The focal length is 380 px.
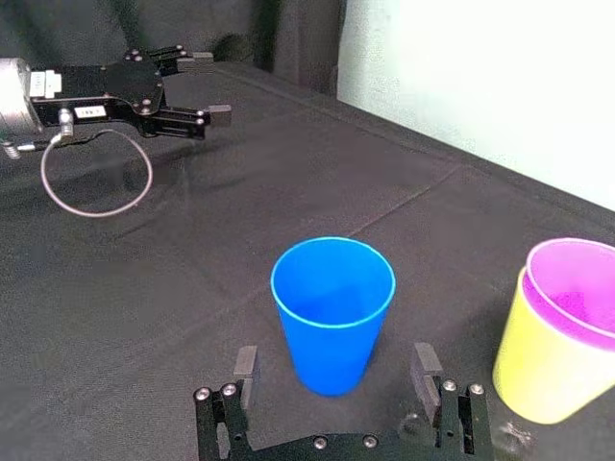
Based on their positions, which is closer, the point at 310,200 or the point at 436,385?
the point at 436,385

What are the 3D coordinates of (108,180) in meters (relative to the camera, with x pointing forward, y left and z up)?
(0.428, 0.231, 0.064)

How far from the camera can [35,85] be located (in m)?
0.289

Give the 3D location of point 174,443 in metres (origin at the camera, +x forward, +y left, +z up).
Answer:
(0.211, 0.077, -0.117)

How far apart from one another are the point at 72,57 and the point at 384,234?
63.2 centimetres

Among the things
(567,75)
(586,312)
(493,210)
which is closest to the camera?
(586,312)

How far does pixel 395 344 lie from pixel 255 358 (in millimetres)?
126

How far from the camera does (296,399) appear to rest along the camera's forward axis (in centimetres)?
23.1

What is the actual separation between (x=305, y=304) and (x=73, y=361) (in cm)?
16.2

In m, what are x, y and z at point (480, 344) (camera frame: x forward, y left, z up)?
(0.258, -0.117, -0.074)

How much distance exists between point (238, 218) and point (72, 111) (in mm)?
162

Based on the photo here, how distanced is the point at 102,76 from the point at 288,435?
1.006ft

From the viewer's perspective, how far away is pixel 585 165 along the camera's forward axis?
1.970 ft

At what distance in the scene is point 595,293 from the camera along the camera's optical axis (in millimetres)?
203

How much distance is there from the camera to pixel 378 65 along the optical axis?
0.851 metres

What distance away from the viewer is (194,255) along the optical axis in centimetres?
33.0

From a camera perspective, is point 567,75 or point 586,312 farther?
point 567,75

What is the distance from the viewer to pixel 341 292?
0.240m

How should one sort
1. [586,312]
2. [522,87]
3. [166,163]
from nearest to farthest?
[586,312] < [166,163] < [522,87]

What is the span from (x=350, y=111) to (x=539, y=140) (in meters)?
0.340

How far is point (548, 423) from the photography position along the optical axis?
0.710 feet

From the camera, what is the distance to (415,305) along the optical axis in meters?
0.285

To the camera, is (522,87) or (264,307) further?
(522,87)
